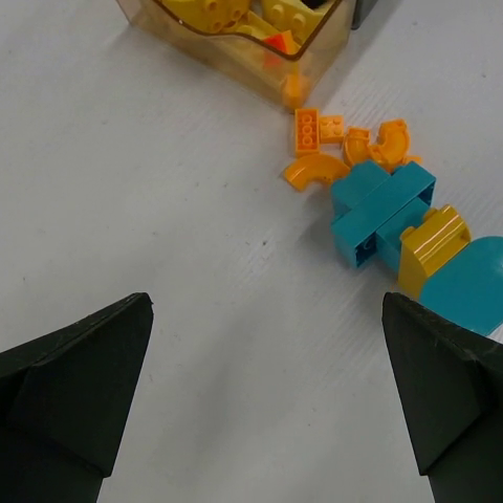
The displacement taking the orange-tinted bin at pixel (x=221, y=34) to the orange curved lego at pixel (x=324, y=168), expressed in the camera's left/right, up/down and forward/back, is 64 mm right, 74 mm down and 28 mm forward.
Since the amber bin at pixel (x=238, y=55) won't move, the orange curved lego at pixel (x=324, y=168) must go to the left in the image to meet it.
Toward the amber bin at pixel (x=238, y=55), the orange curved lego at pixel (x=324, y=168) must move in the image in this vertical direction: up.
